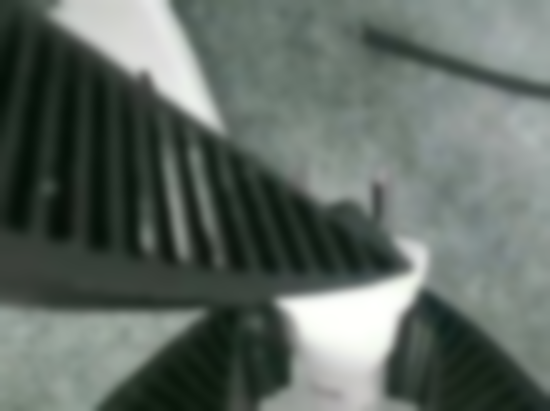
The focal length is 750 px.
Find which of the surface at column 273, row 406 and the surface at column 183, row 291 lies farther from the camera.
The surface at column 273, row 406.
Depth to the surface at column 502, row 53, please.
17.9 cm.
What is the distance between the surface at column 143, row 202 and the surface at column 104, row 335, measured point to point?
14.0 cm.
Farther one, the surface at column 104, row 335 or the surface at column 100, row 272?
The surface at column 104, row 335.
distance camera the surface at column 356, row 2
17.5 cm.
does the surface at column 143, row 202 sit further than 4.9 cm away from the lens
Yes.
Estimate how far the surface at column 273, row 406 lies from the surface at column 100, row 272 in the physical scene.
15.3 cm.
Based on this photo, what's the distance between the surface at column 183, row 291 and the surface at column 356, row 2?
12.5 cm.
